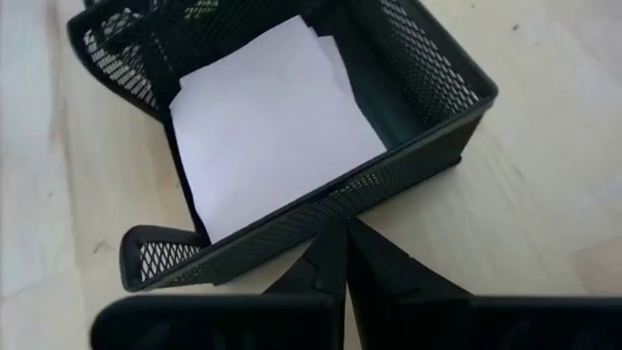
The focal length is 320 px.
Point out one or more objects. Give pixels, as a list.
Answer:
- mesh wall (365, 186)

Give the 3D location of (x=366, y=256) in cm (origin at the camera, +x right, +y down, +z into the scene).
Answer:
(1.3, 1.9, 7.5)

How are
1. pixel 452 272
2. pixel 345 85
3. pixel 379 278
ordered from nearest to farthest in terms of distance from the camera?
pixel 379 278 → pixel 452 272 → pixel 345 85

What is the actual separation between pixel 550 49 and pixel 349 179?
0.107 m

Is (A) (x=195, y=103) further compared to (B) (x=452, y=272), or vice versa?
(A) (x=195, y=103)

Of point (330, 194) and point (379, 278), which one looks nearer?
point (379, 278)

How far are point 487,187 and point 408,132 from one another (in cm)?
3.5

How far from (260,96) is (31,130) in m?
0.152

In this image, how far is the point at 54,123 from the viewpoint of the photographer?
0.593 ft

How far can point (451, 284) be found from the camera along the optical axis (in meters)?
0.062

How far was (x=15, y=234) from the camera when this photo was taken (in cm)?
16.4

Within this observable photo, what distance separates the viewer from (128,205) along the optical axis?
0.152 meters

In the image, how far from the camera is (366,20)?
130 millimetres

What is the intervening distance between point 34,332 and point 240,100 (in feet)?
0.472

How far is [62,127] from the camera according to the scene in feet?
0.585

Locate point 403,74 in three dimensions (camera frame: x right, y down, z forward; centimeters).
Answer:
(3.4, -3.8, 11.8)

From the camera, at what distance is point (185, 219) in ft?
0.465

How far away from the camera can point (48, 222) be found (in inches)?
6.35
